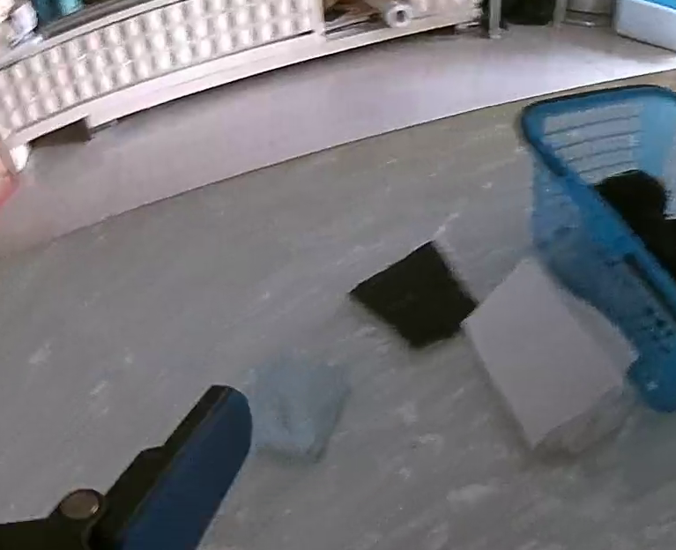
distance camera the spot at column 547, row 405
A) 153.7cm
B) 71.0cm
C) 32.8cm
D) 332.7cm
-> C) 32.8cm
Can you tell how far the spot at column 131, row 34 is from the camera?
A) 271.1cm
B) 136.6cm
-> B) 136.6cm
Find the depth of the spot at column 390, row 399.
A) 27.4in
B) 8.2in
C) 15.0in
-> C) 15.0in
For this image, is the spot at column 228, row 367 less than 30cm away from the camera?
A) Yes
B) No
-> B) No
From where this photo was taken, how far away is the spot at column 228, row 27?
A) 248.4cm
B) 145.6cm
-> B) 145.6cm
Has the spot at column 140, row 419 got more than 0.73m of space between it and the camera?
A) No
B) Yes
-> A) No
